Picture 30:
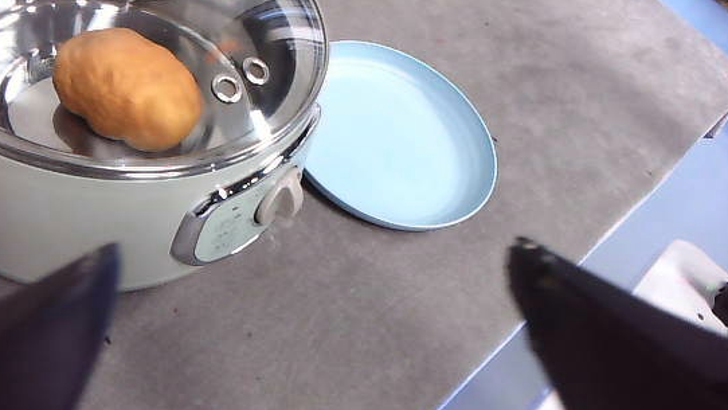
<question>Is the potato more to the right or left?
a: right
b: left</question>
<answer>b: left</answer>
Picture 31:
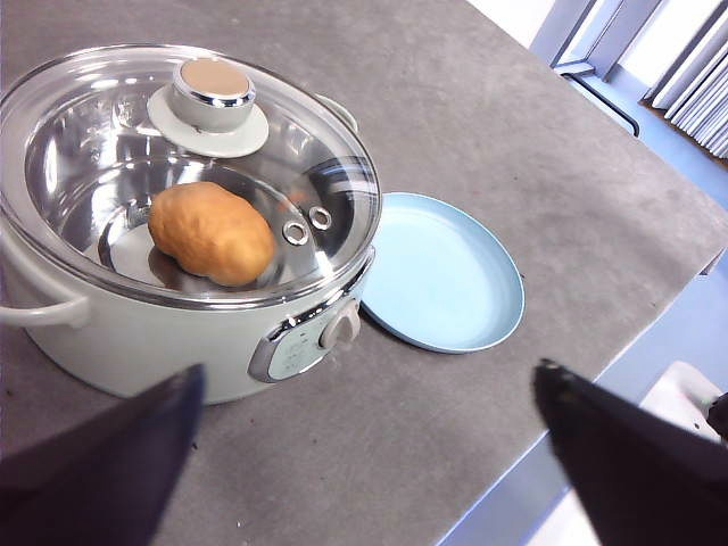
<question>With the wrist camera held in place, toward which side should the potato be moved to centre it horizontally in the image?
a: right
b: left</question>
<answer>a: right</answer>
